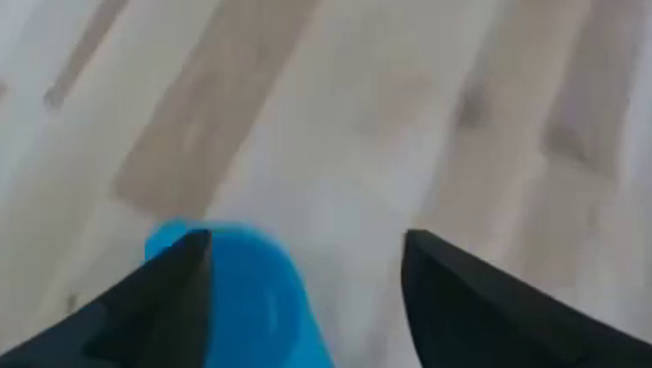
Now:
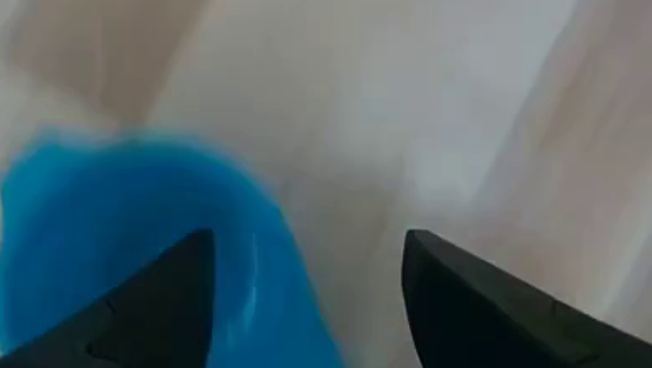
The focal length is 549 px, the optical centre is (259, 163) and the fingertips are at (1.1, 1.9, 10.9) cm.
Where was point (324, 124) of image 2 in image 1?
[303, 226]
